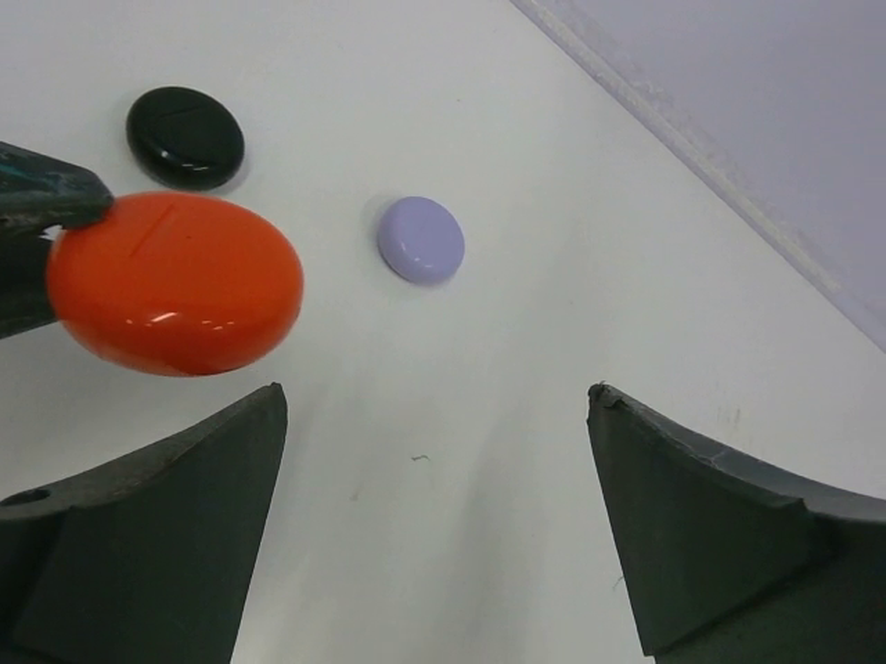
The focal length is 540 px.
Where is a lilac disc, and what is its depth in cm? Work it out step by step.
Position in the image: (420, 235)
Edge pixels: (386, 213), (457, 269)
Span in pixels = √((457 - 386)² + (269 - 213)²) = 90 px
True span ≈ 4.7 cm
Depth = focal length · true span / span in pixels = 540 · 4.7 / 90 = 28.2 cm
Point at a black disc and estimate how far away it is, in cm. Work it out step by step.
Position in the image: (186, 139)
Edge pixels: (128, 138), (242, 138)
Span in pixels = 242 - 128 = 114 px
True span ≈ 4.7 cm
Depth = focal length · true span / span in pixels = 540 · 4.7 / 114 = 22.3 cm
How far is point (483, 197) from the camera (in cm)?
34.7
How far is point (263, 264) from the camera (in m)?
0.116
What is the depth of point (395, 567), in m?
0.232
